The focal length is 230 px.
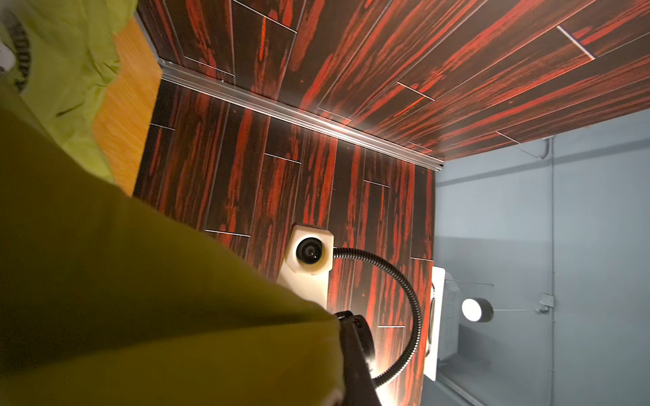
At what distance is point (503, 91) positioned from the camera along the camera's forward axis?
475 mm

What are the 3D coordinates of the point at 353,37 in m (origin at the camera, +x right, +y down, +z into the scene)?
(0.031, -0.283, 0.405)

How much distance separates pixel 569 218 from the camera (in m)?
2.04

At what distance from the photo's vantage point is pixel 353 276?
749 millimetres

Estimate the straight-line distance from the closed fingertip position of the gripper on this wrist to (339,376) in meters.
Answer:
0.02

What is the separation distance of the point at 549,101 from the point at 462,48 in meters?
0.26

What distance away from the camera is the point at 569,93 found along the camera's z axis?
45.2cm

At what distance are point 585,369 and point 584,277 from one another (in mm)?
659

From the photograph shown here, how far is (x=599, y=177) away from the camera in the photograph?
1.93 meters

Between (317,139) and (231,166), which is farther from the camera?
(317,139)

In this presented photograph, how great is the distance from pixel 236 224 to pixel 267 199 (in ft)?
0.35

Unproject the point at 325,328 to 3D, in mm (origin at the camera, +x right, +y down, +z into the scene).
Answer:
(-4, 45, 91)

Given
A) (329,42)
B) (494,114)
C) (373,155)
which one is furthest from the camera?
(373,155)

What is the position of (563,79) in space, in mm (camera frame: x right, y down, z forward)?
(422, -223, 423)

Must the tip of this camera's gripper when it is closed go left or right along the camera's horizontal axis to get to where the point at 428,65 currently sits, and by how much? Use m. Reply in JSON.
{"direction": "right", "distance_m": 0.179}

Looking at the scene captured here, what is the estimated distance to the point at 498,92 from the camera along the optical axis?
0.48m

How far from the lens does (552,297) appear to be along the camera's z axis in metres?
2.02

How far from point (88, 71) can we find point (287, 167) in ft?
1.51

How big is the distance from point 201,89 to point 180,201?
283 mm

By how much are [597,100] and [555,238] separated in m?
2.26

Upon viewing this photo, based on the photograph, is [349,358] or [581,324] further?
[581,324]

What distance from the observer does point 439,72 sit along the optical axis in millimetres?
453

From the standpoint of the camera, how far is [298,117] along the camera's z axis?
2.288ft

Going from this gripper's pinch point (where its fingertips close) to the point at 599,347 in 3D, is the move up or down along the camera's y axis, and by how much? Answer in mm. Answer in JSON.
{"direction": "down", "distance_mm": 950}

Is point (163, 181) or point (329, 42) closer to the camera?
point (329, 42)

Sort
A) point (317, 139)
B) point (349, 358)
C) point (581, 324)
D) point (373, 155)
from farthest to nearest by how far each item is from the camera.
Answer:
1. point (581, 324)
2. point (373, 155)
3. point (317, 139)
4. point (349, 358)

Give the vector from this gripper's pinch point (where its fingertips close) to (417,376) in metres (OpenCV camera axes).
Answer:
(0.292, 0.512, 0.718)
